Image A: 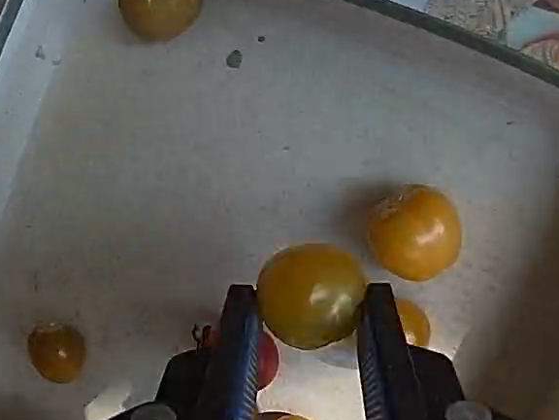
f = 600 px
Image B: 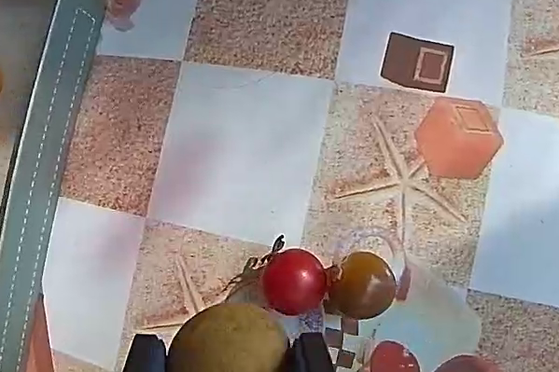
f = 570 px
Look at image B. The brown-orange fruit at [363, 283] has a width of 2.3 cm.
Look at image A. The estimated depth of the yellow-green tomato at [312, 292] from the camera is 10.8 cm.
